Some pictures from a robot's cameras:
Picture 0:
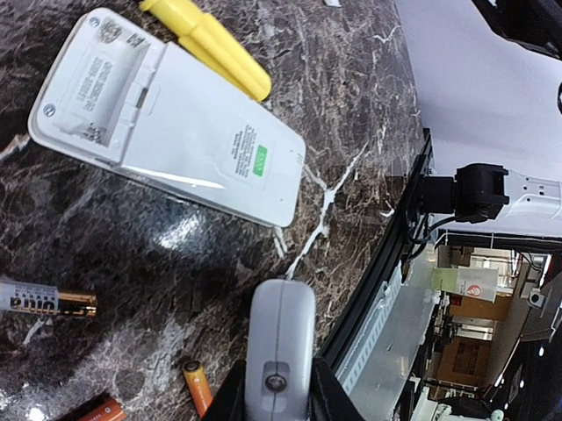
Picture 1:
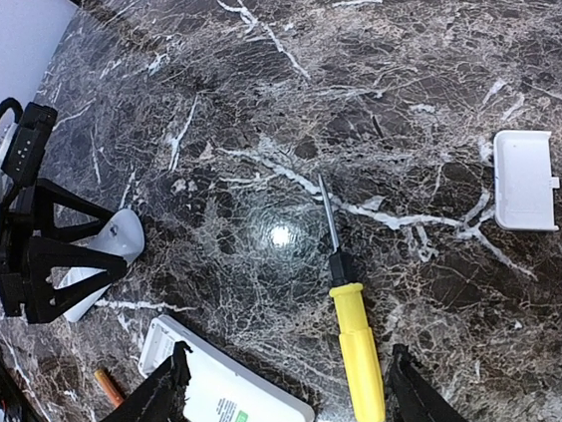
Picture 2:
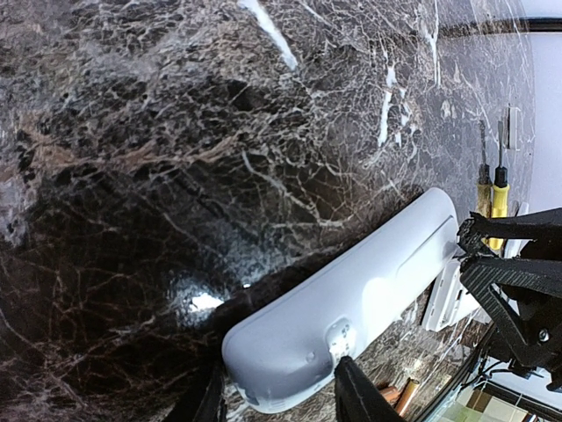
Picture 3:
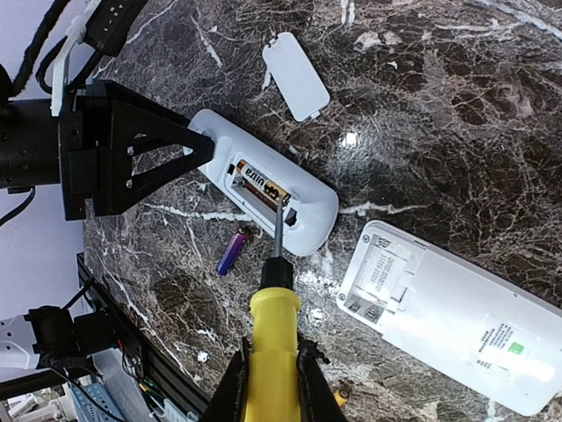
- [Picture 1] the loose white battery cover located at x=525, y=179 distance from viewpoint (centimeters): 15.3
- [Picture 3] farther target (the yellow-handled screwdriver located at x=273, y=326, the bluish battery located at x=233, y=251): bluish battery
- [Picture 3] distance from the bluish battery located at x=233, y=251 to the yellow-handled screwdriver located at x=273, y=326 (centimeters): 12.7
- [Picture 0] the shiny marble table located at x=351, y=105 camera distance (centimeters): 26.6
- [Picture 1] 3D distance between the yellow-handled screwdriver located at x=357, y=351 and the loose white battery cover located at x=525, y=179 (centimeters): 13.0
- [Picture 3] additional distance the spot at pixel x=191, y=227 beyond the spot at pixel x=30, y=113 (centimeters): 13.1
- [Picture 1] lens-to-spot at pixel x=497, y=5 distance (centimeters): 17.9
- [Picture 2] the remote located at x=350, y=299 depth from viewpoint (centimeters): 9.9
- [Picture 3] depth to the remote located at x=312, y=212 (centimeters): 16.3
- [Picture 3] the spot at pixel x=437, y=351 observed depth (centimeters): 12.3
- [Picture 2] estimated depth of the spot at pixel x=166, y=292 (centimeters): 7.9
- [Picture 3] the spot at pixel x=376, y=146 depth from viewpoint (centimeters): 15.3
